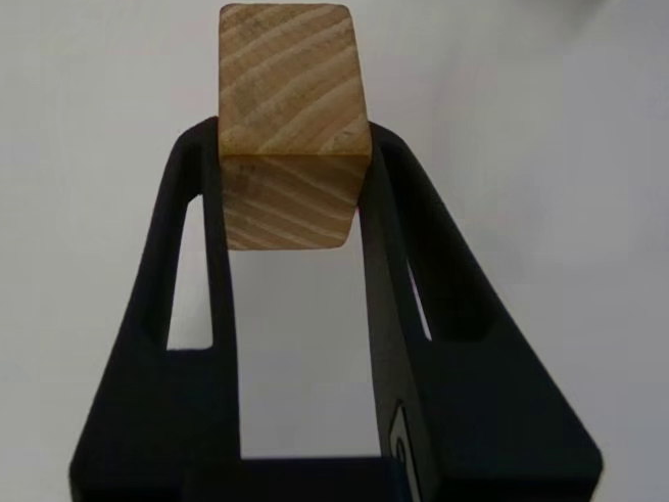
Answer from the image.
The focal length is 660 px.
What's the biggest dimension of the rectangular block at (292, 108)?
Options: 16 centimetres | 29 centimetres | 5 centimetres | 9 centimetres
Answer: 5 centimetres
Am I right that the rectangular block at (292, 108) is wider than 5.1 centimetres?
Options: Yes | No
Answer: No
Give the depth of the rectangular block at (292, 108) relative to the camera.
Options: 11 centimetres | 6 centimetres | 4 centimetres | 2 centimetres
Answer: 11 centimetres
